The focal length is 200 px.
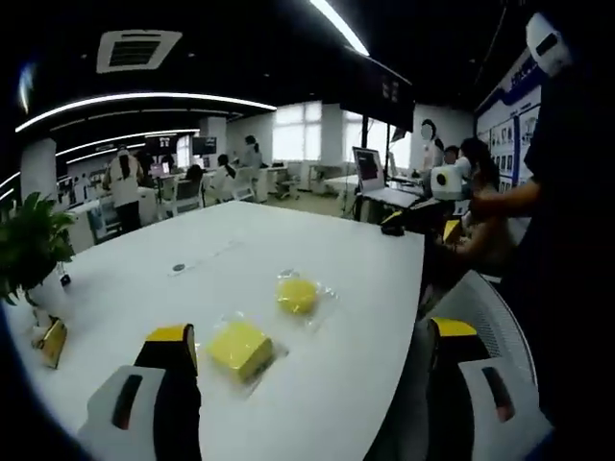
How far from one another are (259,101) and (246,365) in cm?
593.9

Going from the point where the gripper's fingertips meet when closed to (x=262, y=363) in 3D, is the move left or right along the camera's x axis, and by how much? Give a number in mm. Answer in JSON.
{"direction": "left", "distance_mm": 69}

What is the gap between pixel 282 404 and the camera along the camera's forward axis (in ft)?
0.63

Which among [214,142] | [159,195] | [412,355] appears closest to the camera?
[412,355]

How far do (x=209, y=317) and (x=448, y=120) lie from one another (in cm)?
509.5

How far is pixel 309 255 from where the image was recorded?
0.60 meters

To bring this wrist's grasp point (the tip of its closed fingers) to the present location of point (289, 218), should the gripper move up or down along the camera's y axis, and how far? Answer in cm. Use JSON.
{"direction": "up", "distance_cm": 10.7}

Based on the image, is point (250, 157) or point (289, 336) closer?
point (289, 336)

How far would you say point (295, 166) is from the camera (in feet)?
16.06

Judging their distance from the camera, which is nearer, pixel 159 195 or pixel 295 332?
pixel 295 332

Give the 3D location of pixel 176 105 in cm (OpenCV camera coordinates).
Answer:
(-351.2, -327.4, 366.8)

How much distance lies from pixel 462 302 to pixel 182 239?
0.86m

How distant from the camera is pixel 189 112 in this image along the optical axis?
4.70 metres

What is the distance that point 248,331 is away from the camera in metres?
0.27

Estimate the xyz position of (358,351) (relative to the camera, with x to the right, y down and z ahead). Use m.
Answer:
(0.078, 0.197, 0.285)

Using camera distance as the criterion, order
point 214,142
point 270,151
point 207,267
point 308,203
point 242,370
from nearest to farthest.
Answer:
1. point 242,370
2. point 207,267
3. point 214,142
4. point 308,203
5. point 270,151

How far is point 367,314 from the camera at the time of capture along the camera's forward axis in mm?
370

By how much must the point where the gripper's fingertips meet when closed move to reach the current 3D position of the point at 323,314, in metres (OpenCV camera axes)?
(0.027, 0.113, 0.249)

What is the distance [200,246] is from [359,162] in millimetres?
813

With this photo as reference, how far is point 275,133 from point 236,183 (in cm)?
331.0

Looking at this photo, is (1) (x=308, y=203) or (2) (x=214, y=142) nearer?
(2) (x=214, y=142)

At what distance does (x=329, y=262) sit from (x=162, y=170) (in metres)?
3.36

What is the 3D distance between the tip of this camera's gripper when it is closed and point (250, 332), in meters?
0.20

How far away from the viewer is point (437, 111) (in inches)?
131.04

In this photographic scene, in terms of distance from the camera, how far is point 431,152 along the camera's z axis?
6.609 ft

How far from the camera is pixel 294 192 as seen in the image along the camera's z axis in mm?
4983

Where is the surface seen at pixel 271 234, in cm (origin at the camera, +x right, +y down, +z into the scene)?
(-14.8, 1.5, 75.0)
